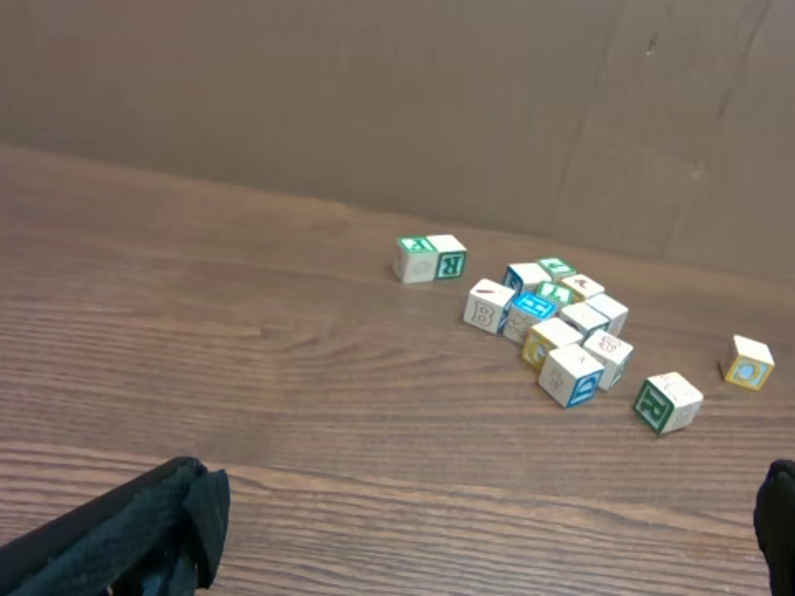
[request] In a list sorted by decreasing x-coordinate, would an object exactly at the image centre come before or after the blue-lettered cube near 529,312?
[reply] after
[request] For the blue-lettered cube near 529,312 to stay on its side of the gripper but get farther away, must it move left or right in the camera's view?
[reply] right
